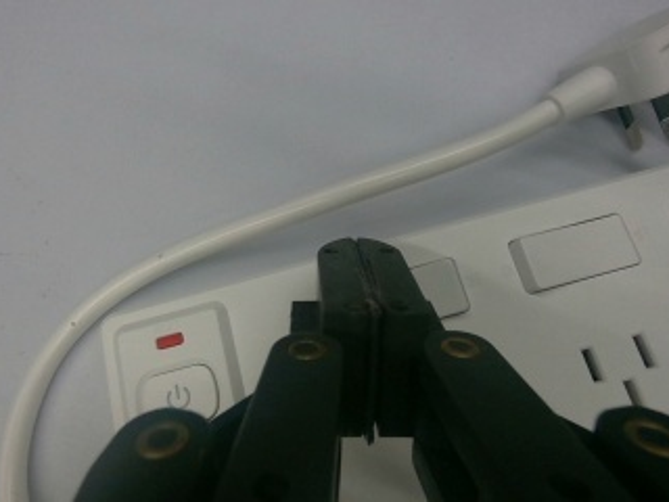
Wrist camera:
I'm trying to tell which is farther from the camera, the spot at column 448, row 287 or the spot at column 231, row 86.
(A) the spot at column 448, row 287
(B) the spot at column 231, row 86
B
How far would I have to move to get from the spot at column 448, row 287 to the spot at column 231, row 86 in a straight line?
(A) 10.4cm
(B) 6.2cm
A
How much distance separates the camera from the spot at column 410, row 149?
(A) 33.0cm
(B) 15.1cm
B
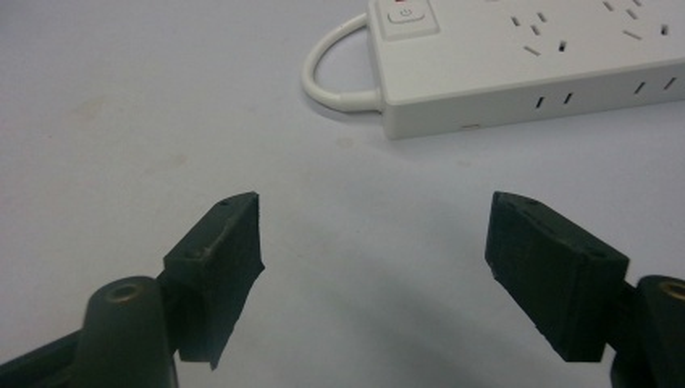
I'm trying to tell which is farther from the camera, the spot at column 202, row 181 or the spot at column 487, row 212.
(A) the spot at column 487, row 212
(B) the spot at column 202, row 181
B
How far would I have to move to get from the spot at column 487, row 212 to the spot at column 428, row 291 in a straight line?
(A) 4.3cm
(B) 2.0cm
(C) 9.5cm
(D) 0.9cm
A
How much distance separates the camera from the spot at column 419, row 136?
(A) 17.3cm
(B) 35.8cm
A
